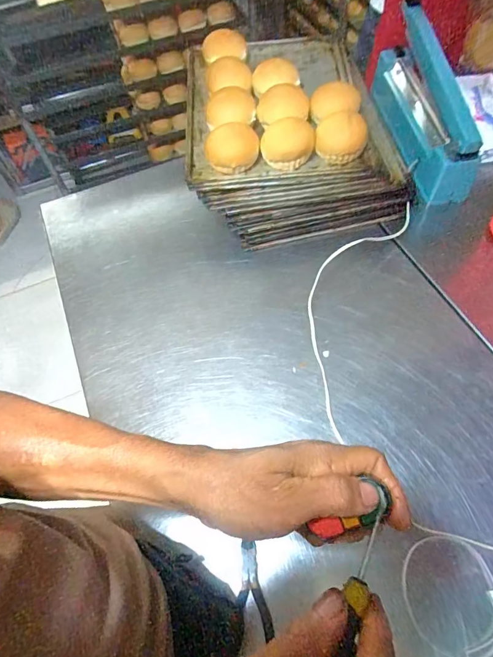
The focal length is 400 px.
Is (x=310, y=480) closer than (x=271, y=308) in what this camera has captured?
Yes

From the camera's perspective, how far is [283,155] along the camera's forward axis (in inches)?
28.04

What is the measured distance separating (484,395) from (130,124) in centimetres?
167.4

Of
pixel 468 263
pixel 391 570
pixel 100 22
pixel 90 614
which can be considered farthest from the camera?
pixel 100 22

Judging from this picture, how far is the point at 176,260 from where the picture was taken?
76.6cm

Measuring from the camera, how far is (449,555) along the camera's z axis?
470 mm

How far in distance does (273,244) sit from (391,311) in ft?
0.81

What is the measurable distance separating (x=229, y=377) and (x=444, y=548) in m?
0.36

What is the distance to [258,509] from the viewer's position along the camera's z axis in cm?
21.9

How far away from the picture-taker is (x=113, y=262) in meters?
0.78

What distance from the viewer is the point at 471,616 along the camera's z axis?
1.437 ft

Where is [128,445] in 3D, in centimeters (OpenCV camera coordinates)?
(-8.1, 8.1, 26.9)

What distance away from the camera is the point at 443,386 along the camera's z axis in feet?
1.95

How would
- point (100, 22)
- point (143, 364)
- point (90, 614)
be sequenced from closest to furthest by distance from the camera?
point (90, 614), point (143, 364), point (100, 22)

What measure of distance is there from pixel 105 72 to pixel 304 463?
164.4cm

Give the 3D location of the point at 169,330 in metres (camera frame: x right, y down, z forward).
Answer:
(-0.133, 0.004, 0.685)

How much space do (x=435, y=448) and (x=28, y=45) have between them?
1.72 meters

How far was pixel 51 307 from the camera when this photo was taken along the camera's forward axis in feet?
5.40

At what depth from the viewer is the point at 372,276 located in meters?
0.71

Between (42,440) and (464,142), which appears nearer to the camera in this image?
(42,440)

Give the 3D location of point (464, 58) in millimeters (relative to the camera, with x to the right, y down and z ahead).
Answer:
(487, -604, 900)

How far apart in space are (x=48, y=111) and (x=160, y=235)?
1.23 metres

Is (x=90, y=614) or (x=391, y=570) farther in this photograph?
(x=391, y=570)
